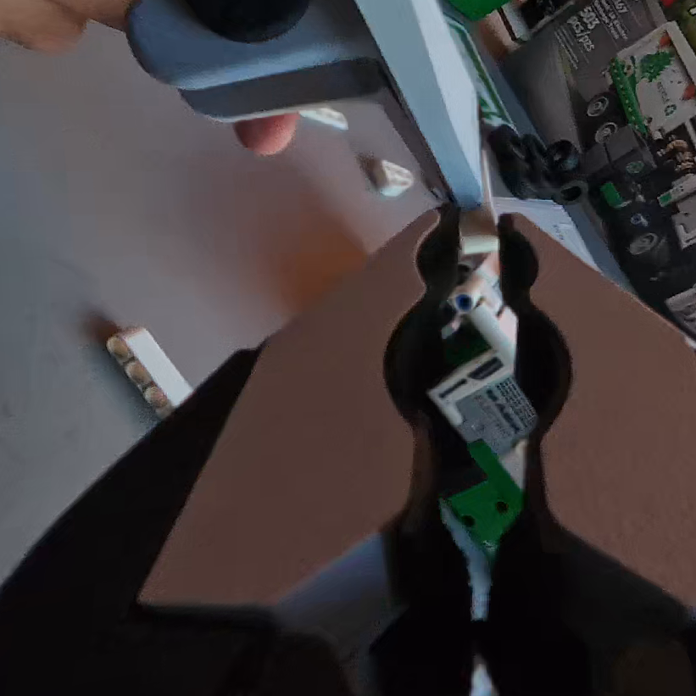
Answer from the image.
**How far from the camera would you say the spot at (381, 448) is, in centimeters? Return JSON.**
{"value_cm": 8.2}

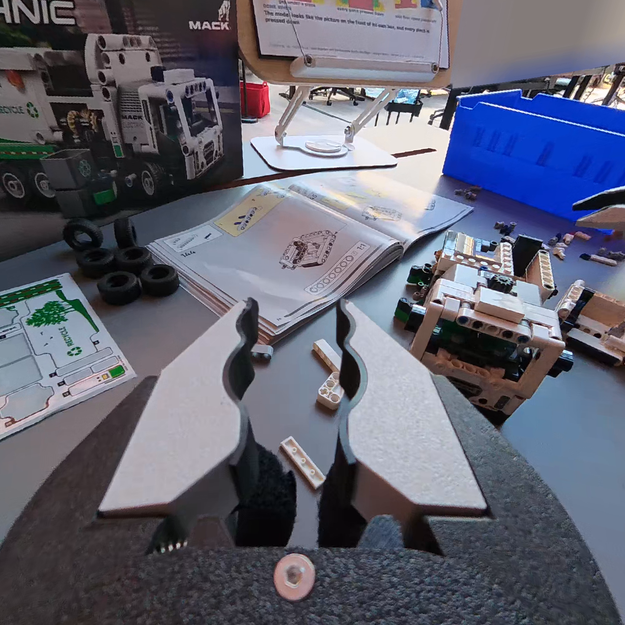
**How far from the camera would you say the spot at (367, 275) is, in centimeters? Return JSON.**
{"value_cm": 31.9}

